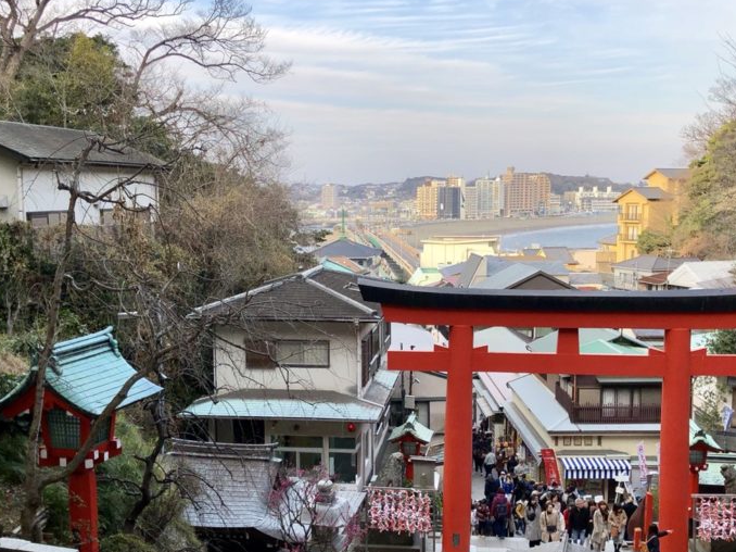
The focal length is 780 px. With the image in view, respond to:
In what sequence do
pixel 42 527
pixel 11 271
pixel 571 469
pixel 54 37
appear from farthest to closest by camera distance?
pixel 54 37, pixel 571 469, pixel 11 271, pixel 42 527

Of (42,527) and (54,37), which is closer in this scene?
(42,527)

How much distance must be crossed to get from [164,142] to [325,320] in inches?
266

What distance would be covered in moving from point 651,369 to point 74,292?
1271 centimetres

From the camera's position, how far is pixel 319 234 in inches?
1576

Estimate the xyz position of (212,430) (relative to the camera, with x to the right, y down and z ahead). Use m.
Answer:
(-4.48, 4.45, 22.08)

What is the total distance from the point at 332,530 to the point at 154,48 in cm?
1444

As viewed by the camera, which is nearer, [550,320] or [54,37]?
[550,320]

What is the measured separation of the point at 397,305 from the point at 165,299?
764 centimetres

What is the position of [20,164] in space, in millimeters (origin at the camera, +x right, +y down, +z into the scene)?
(-8954, -2851, 20008)

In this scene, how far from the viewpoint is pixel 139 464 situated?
1414 cm

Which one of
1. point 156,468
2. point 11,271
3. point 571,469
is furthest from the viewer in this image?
point 571,469

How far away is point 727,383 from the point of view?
29018mm

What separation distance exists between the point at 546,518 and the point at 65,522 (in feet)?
33.7

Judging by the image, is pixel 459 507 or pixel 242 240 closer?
pixel 459 507

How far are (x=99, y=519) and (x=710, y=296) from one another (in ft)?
39.2

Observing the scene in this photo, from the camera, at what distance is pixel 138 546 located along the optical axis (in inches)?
382

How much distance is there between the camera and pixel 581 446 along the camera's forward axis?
83.4 feet

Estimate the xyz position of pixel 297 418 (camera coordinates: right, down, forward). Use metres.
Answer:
(-1.76, 3.58, 19.32)

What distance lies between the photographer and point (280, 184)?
3521cm

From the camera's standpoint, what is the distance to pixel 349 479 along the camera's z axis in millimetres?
22557

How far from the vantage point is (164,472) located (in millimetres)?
14792

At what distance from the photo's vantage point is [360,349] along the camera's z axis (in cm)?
2292
